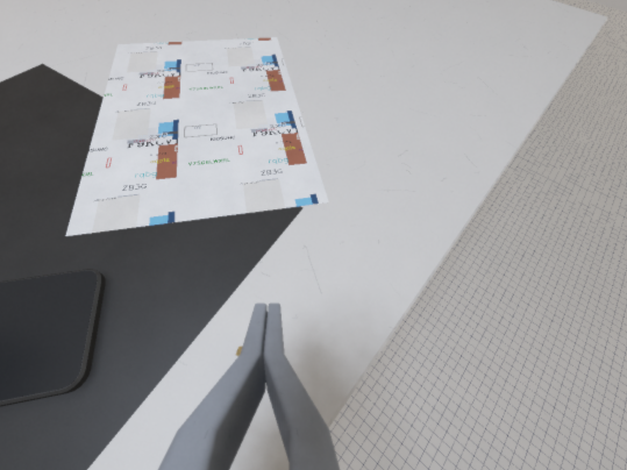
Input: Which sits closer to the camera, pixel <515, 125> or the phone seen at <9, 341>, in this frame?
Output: The phone seen at <9, 341> sits closer.
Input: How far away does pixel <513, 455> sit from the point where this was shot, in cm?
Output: 80.8 cm.
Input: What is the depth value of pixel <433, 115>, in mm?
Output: The depth is 321 mm.
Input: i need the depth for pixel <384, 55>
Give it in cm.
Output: 38.4 cm from the camera.
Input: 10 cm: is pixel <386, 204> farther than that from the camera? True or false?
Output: True.
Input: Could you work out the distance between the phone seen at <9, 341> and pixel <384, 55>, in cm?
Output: Around 47.5 cm, point to point.
